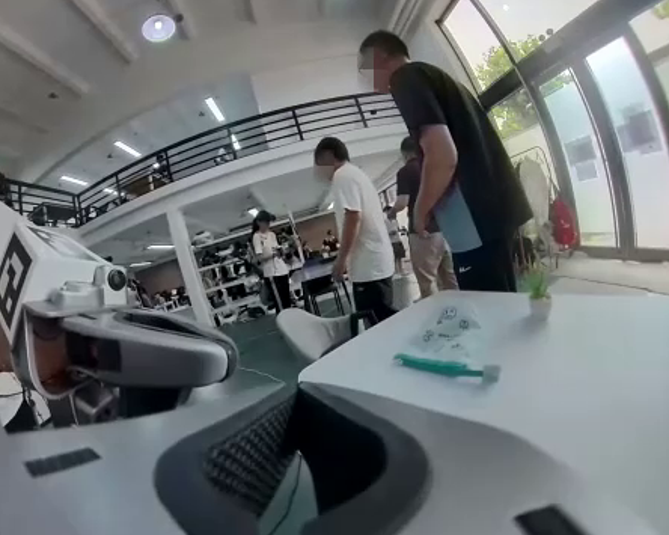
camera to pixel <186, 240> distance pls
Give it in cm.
Pixel <186, 240> sits about 345.4cm away.

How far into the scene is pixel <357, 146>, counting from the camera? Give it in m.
It's 3.787m away.

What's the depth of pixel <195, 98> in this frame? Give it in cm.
I'd say 328.0cm.

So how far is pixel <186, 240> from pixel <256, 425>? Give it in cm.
That's roughly 428.4cm.

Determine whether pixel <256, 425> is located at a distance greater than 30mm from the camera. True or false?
True.

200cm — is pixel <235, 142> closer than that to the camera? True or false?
False.

